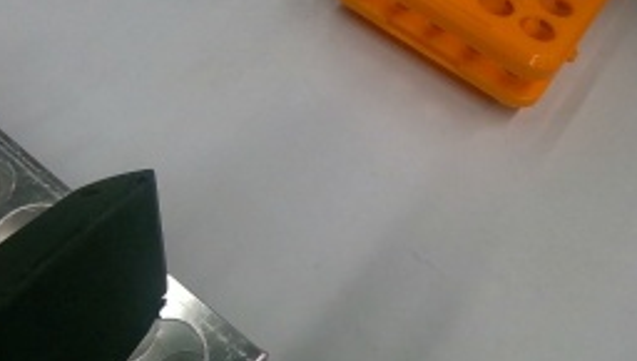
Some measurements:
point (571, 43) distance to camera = 23.5 centimeters.
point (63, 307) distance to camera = 6.9 centimeters.
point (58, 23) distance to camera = 27.8 centimeters.
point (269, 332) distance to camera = 20.8 centimeters.
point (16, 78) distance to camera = 25.9 centimeters.
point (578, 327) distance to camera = 21.7 centimeters.
